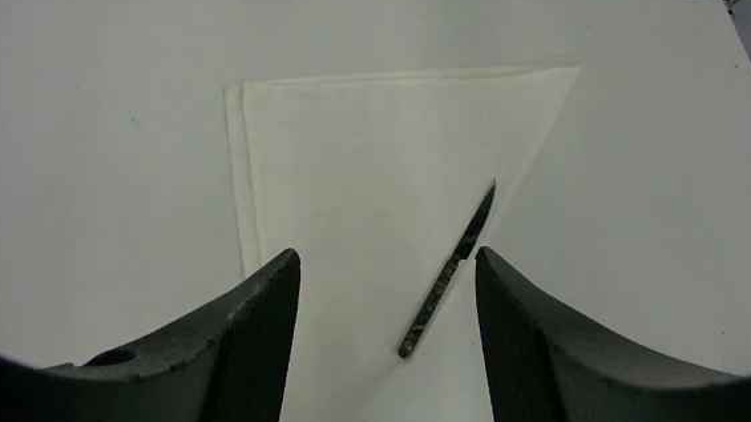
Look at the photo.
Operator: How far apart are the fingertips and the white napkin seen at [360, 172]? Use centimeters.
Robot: 44 centimeters
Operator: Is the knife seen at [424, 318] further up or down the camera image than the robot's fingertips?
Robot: down
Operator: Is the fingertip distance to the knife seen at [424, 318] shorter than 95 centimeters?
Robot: yep
